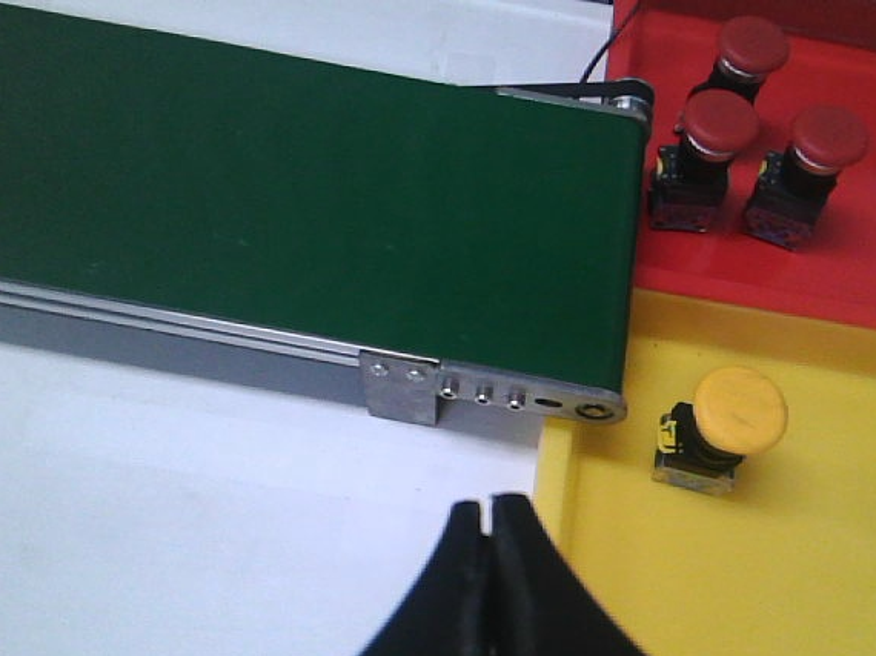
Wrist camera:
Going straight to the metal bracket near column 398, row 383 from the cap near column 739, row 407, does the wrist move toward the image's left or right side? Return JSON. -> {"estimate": "left"}
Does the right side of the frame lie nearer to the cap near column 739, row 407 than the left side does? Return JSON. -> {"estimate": "yes"}
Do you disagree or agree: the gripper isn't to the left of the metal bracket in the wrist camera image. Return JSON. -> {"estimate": "agree"}
